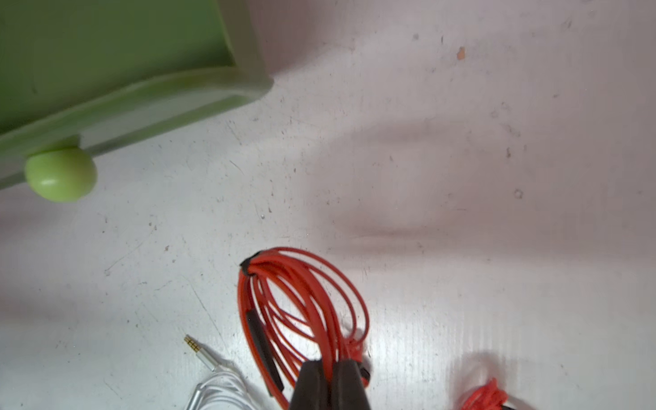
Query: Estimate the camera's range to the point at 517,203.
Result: Approximately 0.162 m
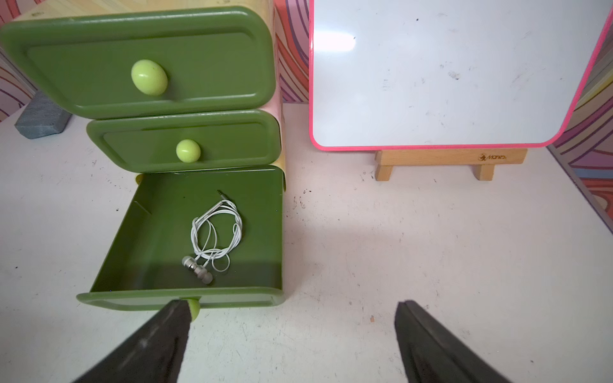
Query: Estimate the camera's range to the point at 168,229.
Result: Approximately 0.311 m
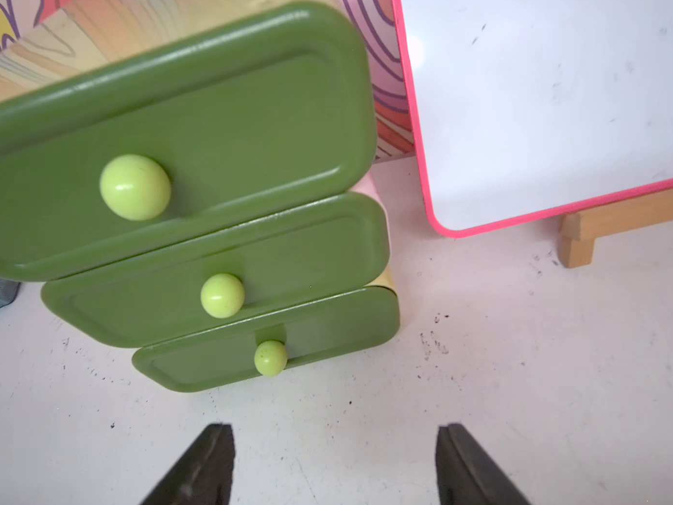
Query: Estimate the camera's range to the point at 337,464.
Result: Approximately 0.227 m
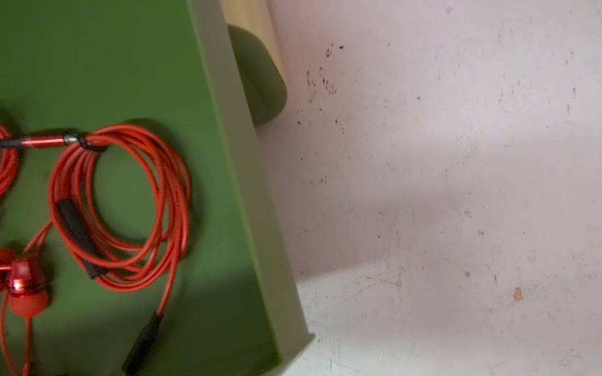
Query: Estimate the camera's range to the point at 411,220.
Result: Approximately 0.198 m
